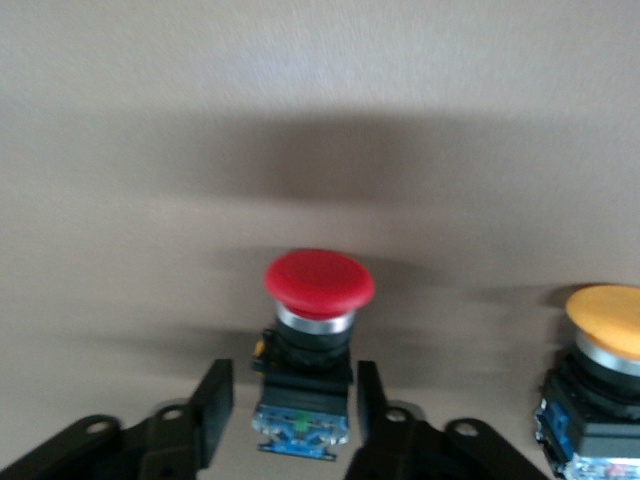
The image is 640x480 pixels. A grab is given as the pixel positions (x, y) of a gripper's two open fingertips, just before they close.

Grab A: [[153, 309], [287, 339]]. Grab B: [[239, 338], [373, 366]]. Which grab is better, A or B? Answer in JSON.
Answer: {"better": "B", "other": "finger_hits_object"}

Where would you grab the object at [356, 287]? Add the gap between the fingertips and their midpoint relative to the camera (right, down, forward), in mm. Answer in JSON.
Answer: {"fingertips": [[234, 334], [377, 355]], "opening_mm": 60, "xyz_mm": [-7, 43, 160]}

